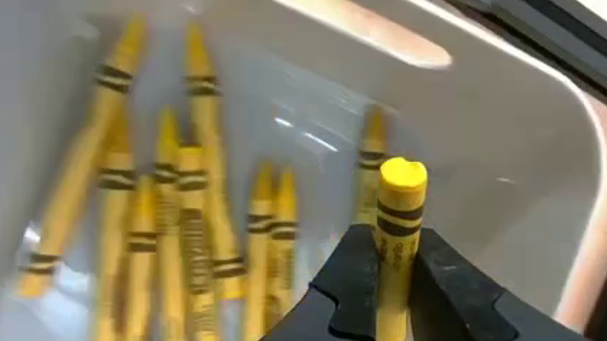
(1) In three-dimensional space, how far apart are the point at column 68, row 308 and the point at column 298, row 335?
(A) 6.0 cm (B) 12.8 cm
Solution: B
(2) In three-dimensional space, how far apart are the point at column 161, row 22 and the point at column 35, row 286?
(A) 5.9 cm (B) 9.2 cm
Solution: B
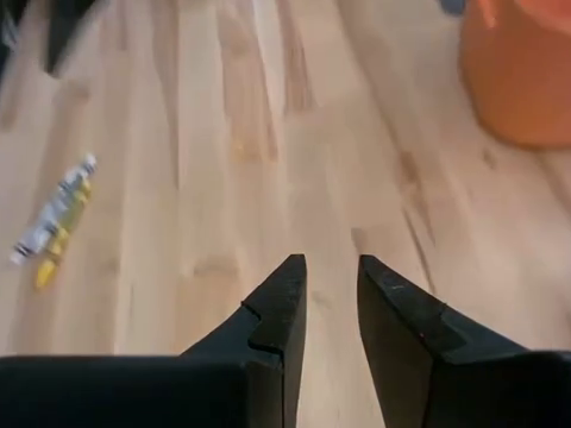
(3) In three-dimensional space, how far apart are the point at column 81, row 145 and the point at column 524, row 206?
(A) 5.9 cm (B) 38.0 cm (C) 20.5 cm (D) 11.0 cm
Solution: B
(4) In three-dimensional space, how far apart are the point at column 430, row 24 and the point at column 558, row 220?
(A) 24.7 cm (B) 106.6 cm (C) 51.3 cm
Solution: A
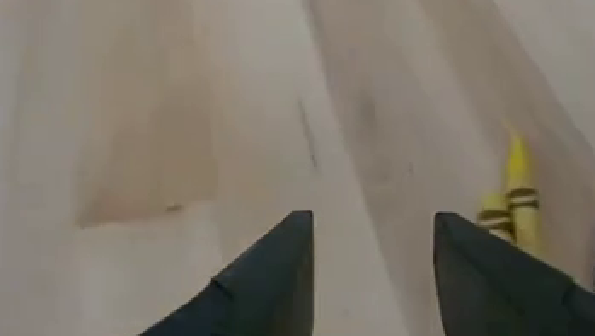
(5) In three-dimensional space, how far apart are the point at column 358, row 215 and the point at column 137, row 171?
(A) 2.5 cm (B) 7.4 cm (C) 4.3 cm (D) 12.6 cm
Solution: B
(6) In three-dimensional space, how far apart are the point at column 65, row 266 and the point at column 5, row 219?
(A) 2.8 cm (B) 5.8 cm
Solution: A
